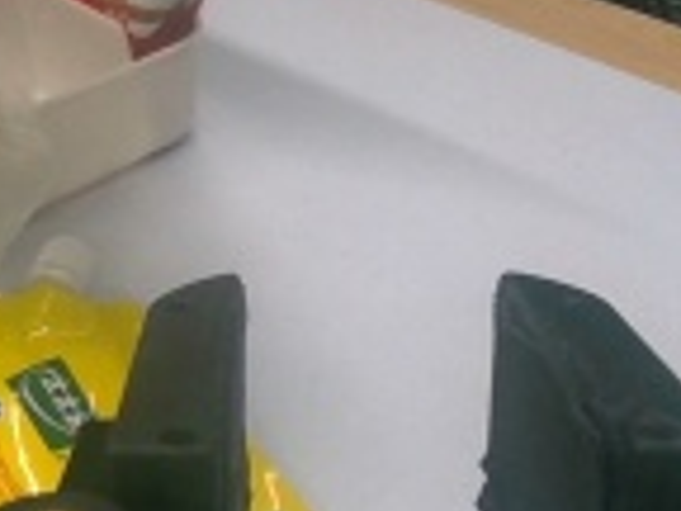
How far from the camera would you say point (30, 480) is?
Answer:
About 27.6 cm.
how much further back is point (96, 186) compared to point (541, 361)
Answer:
About 32.3 cm.
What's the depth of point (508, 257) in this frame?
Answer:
About 37.9 cm.
